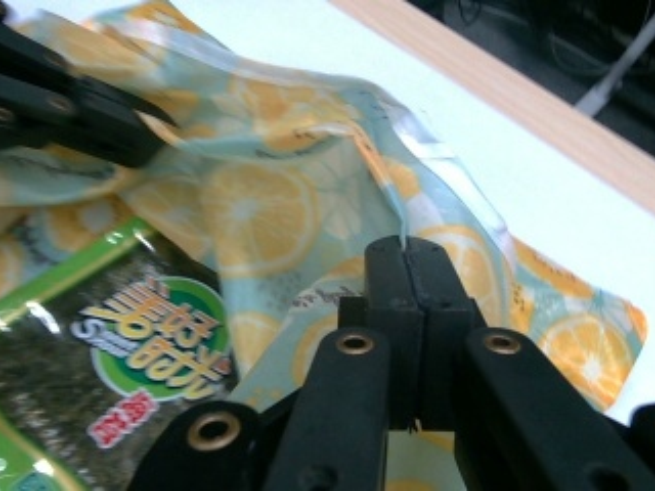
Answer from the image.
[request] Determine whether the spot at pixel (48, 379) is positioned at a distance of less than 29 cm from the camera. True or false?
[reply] true
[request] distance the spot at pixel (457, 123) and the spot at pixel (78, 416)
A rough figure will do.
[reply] approx. 26 cm
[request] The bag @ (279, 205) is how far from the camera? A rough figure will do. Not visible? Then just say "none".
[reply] approx. 17 cm
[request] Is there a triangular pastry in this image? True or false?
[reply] false
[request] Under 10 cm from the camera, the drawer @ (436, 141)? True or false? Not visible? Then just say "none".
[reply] none
